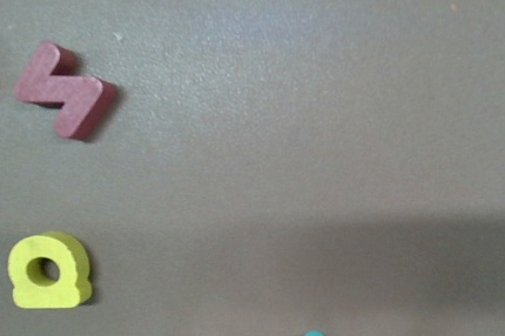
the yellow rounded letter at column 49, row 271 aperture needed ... 27 millimetres.
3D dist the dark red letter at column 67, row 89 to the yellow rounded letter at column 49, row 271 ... 63 millimetres.
